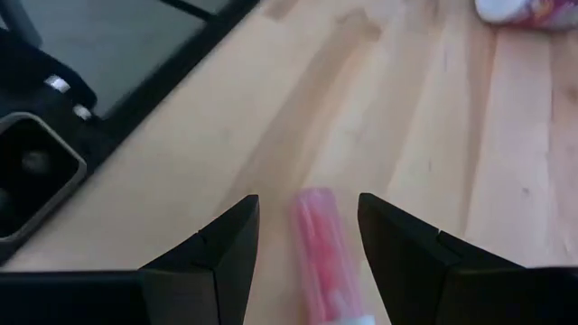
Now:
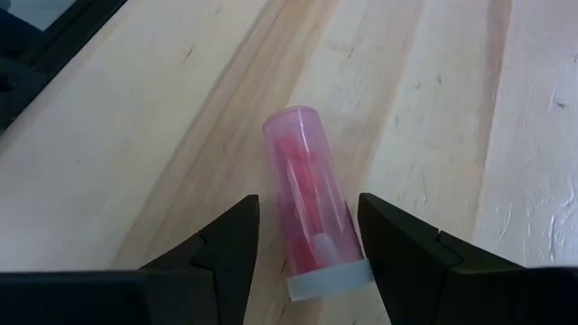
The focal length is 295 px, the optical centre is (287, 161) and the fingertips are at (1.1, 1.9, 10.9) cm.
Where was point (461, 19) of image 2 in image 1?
[447, 113]
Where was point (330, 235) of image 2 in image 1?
[341, 291]
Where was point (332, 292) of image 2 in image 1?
out of view
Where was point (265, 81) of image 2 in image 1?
[290, 158]
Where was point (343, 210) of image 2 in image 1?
[353, 275]
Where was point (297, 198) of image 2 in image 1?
[314, 262]
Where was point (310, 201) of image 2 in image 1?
[327, 264]
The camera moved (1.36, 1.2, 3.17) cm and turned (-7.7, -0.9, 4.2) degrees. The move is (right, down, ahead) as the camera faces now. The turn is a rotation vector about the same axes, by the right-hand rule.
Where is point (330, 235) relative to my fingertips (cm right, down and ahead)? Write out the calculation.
Same point in image 1: (341, 291)
Lens distortion: small
Corrected for the turn = (341, 291) rotated by (7.7, 0.9, -4.2) degrees = (351, 242)
Parallax in x = 351 - 330 = 21 px
Pixels from centre = 351 - 287 = 64 px
Depth = (focal length * move right - pixels from centre * move ahead) / parallax = (295 * 1.36 - 64 * 3.17) / 21 = (401.2 - 202.88) / 21 = 198.32 / 21 = 9.4 cm
Right of the camera = (x - centre x) * depth / focal length = (330 - 287) * 9.4 / 295 = 1.4 cm
Down from the camera = (y - centre y) * depth / focal length = (235 - 161) * 9.4 / 295 = 2.4 cm
Offset = (right, down, depth) - fingertips = (1.4, 2.4, 9.4) - (1.1, 1.9, 10.9) = (0.3, 0.5, -1.5) cm
Is that point where the fingertips would close? yes
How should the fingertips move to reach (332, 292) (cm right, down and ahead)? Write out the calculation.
Same point in image 1: out of view, so can't triangulate
Estimated depth ≈ 9.2 cm
Right of the camera = (x - centre x) * depth / focal length = (332 - 287) * 9.2 / 295 = 1.4 cm
Down from the camera = (y - centre y) * depth / focal length = (292 - 161) * 9.2 / 295 = 4.1 cm
Offset = (right, down, depth) - fingertips = (1.4, 4.1, 9.2) - (1.1, 1.9, 10.9) = (0.3, 2.2, -1.7) cm
Is that point where the fingertips would close? maybe
